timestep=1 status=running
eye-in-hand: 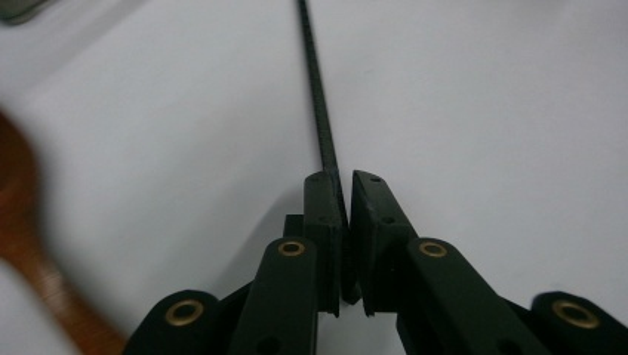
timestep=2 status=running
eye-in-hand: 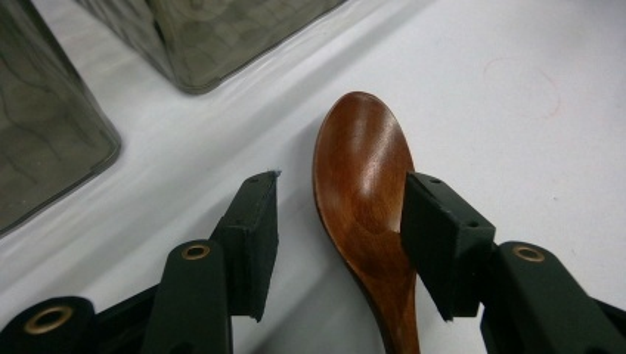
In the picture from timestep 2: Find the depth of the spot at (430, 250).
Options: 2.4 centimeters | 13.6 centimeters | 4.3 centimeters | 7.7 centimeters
7.7 centimeters
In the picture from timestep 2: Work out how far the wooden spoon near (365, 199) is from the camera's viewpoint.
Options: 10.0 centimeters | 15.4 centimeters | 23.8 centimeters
10.0 centimeters
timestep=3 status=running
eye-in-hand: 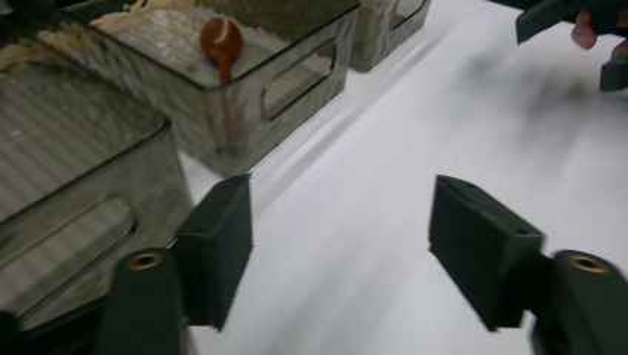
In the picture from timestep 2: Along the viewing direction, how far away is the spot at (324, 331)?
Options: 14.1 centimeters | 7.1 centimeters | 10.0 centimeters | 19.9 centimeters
10.0 centimeters
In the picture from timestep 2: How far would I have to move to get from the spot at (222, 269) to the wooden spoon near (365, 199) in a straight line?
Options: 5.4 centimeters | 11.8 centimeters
5.4 centimeters
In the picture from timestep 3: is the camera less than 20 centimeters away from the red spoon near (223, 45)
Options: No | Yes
No
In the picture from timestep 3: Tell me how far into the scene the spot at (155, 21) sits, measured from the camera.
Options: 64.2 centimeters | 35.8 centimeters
35.8 centimeters
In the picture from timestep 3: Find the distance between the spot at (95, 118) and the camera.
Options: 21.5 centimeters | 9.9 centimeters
21.5 centimeters
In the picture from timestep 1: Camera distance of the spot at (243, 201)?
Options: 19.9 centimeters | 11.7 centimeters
11.7 centimeters
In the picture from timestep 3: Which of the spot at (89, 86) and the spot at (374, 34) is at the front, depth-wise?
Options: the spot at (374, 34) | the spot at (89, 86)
the spot at (89, 86)
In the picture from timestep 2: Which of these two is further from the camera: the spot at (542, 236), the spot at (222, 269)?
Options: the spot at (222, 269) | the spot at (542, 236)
the spot at (542, 236)
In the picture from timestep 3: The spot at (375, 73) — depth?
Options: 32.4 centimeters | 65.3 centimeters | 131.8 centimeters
32.4 centimeters
